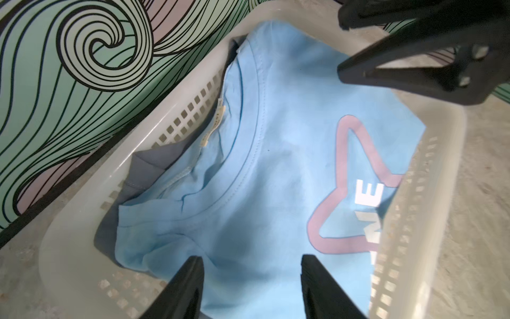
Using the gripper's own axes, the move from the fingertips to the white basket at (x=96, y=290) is 11.3 cm left, 4.9 cm down and 1.3 cm forward.
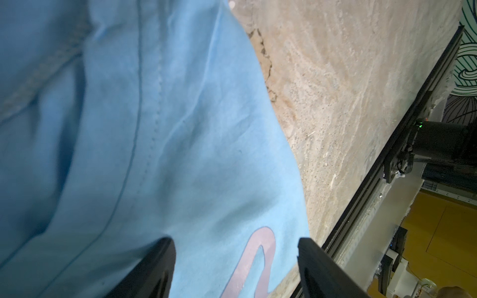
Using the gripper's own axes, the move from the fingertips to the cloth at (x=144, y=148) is 4.1 cm left, 5.5 cm up and 0.4 cm forward.
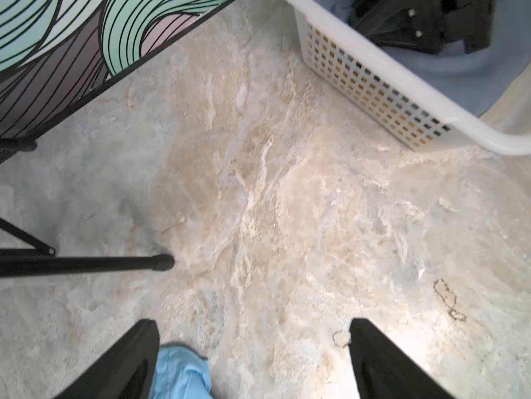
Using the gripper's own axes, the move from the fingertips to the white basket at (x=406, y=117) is 15.3 cm right, 5.7 cm up and 17.2 cm forward.
